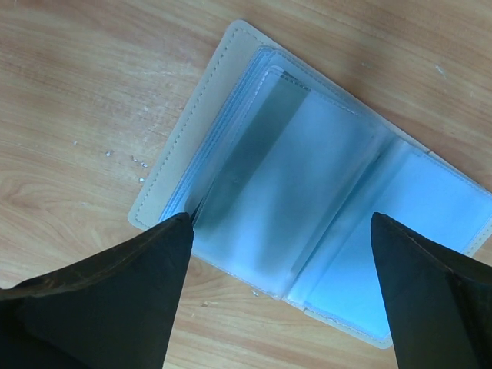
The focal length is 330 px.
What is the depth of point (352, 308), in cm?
17.2
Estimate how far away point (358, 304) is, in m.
0.171
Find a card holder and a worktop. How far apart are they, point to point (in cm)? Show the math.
Card holder: pixel (320, 207), depth ≈ 15.5 cm
Worktop: pixel (51, 115), depth ≈ 14.1 cm
Difference across the image ≈ 12.4 cm
Depth difference = 15.5 - 14.1 = 1.4 cm
Straight-line distance = sqrt(difference across the image^2 + depth difference^2) = sqrt(12.4^2 + 1.4^2) = 12.5 cm
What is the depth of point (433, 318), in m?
0.087
